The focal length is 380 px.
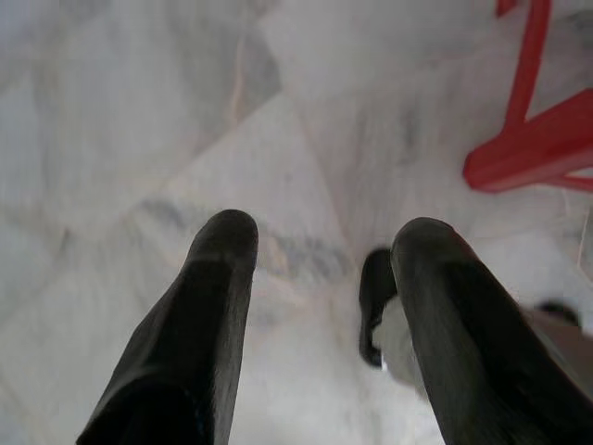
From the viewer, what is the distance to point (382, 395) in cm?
62.4

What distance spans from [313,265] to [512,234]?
0.328m

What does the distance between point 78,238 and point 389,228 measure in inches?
21.40

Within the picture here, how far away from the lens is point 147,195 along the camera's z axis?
65.7 centimetres

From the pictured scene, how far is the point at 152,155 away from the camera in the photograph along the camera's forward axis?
25.87 inches

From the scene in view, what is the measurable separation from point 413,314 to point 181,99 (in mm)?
653

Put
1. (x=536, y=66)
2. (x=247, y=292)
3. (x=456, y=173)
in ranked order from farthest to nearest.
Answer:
(x=456, y=173), (x=536, y=66), (x=247, y=292)

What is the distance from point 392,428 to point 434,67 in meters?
0.601

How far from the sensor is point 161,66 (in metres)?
0.659

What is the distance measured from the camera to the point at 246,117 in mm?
644

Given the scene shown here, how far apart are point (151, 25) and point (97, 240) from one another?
392mm

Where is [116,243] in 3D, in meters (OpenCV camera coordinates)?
(-0.322, 0.037, 0.662)

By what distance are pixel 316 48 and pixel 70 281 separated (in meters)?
0.591

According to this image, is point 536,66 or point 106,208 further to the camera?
point 106,208

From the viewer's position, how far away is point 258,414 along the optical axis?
63.7cm

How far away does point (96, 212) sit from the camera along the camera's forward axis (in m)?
0.665

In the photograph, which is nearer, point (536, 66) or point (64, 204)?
point (536, 66)

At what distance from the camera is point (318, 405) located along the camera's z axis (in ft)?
2.071

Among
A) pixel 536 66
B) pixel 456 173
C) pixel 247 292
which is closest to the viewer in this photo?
pixel 247 292

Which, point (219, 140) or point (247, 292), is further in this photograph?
point (219, 140)

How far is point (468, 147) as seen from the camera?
61.4cm

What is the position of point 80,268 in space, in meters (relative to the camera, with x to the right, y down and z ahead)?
(-0.389, 0.081, 0.668)

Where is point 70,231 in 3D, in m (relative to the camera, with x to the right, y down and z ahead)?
(-0.407, 0.015, 0.669)
